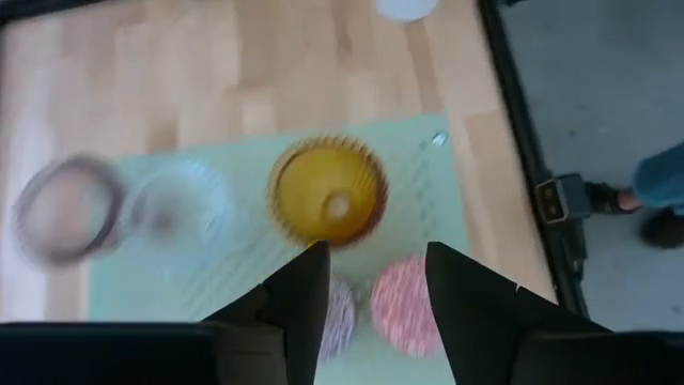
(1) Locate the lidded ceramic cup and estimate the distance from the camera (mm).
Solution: Lidded ceramic cup not visible
